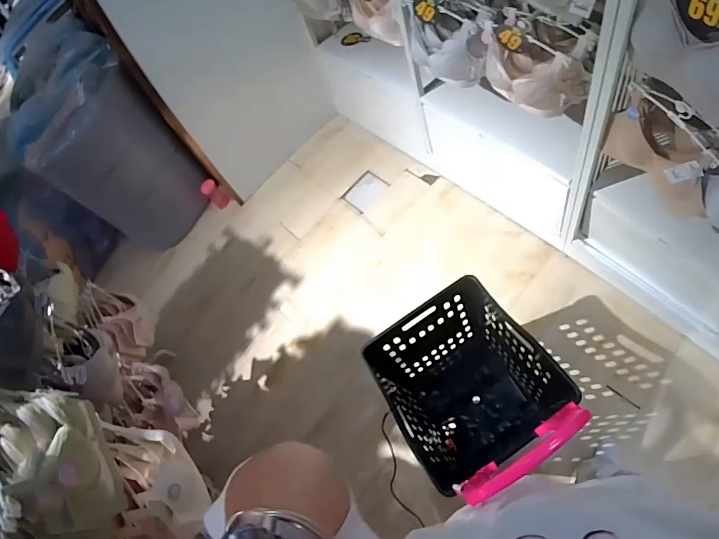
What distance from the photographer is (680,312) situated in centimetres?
123.8

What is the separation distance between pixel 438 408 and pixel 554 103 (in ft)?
3.225

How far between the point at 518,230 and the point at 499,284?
23.5cm

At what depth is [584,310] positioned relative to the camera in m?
1.451

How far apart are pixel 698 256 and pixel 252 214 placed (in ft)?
5.688

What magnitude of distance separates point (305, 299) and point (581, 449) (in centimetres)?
112.0

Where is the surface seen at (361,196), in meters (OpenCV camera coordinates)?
(0.000, -0.299, 1.888)

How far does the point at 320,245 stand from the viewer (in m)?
1.861

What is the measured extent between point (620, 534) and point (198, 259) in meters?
1.930

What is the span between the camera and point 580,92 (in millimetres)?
1047

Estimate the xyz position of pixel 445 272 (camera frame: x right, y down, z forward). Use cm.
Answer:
(31.3, 1.0, 165.8)

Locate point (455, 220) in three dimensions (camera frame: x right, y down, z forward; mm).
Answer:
(366, -188, 1739)

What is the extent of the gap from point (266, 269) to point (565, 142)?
126.4cm

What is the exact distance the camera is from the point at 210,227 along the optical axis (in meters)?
2.035

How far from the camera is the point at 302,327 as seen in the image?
170.8cm

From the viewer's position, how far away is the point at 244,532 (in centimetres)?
15.8

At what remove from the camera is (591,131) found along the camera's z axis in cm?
98.9

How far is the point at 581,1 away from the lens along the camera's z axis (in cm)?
75.1
